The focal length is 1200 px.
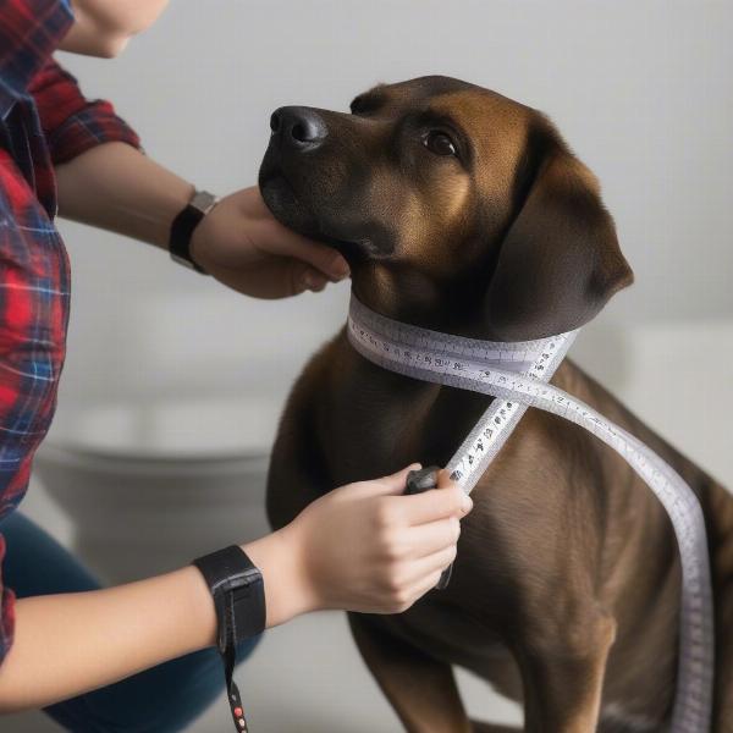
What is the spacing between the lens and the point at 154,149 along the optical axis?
6.12 feet

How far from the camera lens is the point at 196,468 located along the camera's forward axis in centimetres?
203

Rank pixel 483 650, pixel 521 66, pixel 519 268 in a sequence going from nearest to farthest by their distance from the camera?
pixel 519 268 → pixel 483 650 → pixel 521 66

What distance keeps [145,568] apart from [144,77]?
804 mm

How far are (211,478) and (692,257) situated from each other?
2.97 feet

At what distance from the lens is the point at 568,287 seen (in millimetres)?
1047

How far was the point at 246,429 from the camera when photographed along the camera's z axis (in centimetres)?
203

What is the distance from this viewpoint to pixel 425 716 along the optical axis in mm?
1405

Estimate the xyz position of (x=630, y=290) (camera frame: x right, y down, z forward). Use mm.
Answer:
(455, -131, 2061)

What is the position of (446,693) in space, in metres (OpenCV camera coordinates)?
(0.09, 0.39, 1.42)

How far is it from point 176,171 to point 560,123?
2.03 feet

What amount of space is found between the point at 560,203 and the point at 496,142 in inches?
3.5

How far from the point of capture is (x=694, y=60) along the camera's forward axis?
192 centimetres

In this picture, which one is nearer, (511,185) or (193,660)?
(511,185)

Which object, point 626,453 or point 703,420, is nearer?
point 626,453

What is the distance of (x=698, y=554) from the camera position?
134 centimetres

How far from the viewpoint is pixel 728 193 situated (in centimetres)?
201

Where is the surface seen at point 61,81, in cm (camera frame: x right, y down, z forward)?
(-35, -33, 138)

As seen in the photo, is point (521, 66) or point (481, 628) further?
point (521, 66)

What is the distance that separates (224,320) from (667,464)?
0.88 meters

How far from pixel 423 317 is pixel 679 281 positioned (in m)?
1.05

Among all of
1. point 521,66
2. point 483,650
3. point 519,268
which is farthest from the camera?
point 521,66

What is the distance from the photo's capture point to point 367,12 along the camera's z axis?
5.98ft
